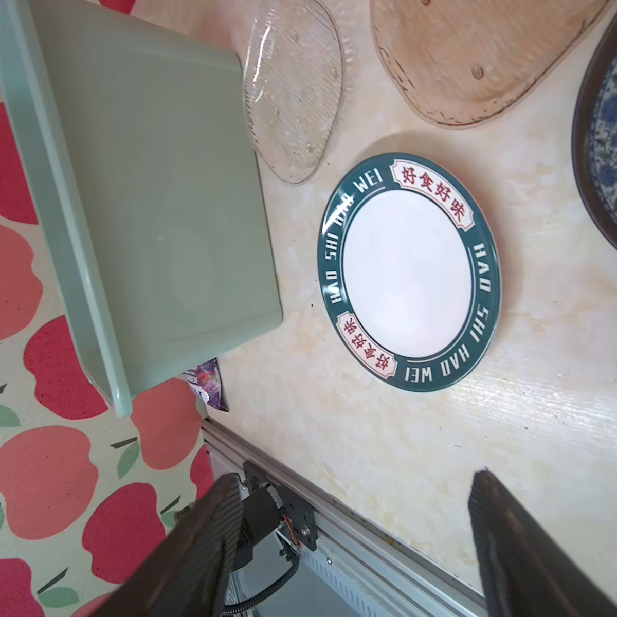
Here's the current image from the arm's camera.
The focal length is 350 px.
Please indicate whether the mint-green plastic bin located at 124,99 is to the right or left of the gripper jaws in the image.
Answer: left
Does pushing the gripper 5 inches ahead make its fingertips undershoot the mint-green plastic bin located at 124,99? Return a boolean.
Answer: true
